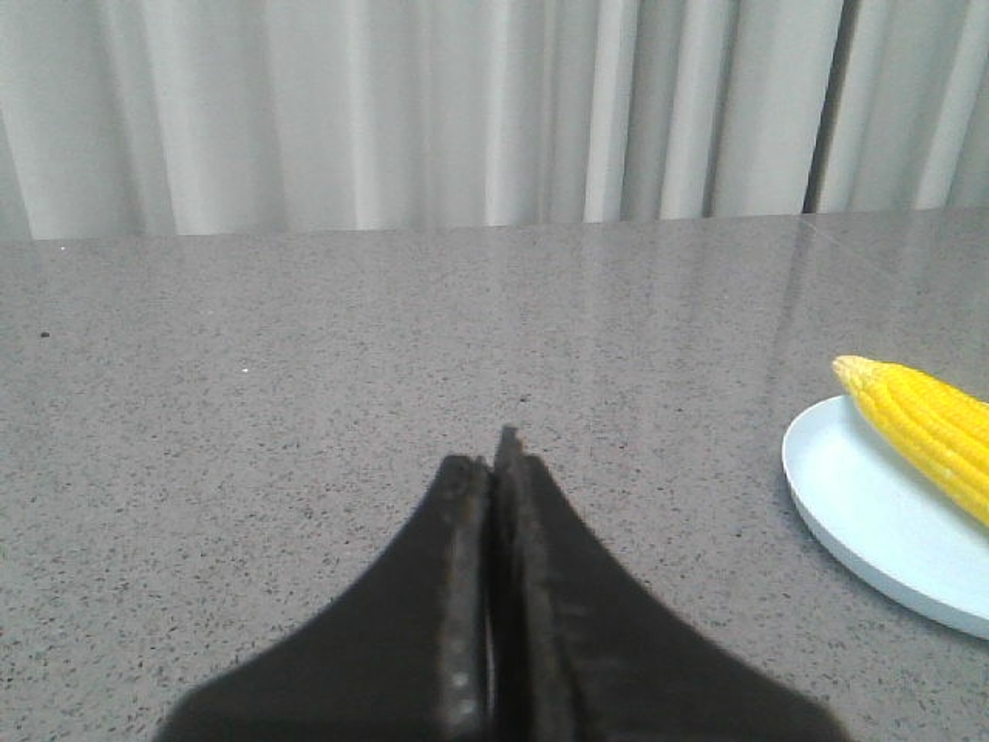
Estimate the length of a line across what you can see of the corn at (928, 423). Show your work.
Physical span ≈ 4.5 cm
Edges: (902, 453), (959, 390)
Apparent span = √((959 - 902)² + (453 - 390)²) = 85 px
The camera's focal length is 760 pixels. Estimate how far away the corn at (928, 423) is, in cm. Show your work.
Distance from the camera = focal length × physical span / apparent span = 760 × 4.5 / 85 = 40.2 cm
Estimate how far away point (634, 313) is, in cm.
60.2
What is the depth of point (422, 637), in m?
0.069
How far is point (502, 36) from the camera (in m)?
0.703
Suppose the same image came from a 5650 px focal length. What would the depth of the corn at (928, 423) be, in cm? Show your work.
Distance from the camera = focal length × physical span / apparent span = 5650 × 4.5 / 85 = 299.1 cm
